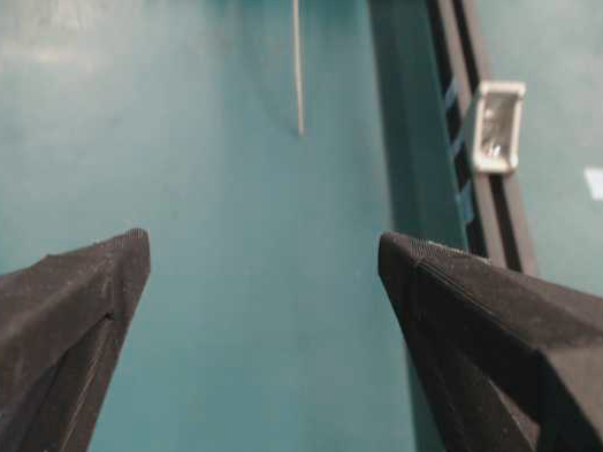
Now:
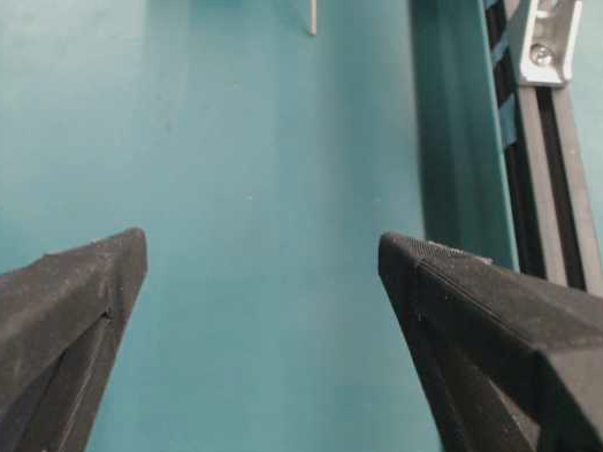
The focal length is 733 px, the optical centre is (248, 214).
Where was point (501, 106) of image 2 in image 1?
[460, 191]
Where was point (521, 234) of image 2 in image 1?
hidden
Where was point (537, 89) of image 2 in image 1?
[490, 176]
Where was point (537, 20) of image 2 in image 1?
[485, 119]
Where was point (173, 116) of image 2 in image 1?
[177, 205]
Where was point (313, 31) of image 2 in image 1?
[301, 130]
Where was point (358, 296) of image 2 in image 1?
[342, 358]
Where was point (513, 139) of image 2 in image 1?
[471, 217]
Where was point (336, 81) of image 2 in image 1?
[319, 174]
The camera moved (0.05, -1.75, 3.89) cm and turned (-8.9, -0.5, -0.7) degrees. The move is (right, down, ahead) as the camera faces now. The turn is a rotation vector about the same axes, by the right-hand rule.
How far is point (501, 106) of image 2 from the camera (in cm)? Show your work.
Same point in image 1: (460, 191)
Lens distortion: small
With the camera's turn undone = (460, 191) rotated by (8.9, 0.5, 0.7) degrees = (472, 78)
Shift in x = 472 - 501 = -29 px
Pixels from centre = 472 - 248 = 224 px
Depth = (focal length * move right - pixels from centre * move ahead) / shift = (733 * 0.05 - 224 * 3.89) / (-29) = (36.65 - 871.36) / (-29) = -834.71 / (-29) = 28.8 cm
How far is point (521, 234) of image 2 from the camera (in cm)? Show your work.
Same point in image 1: hidden, so can't triangulate
Depth ~ 25.2 cm
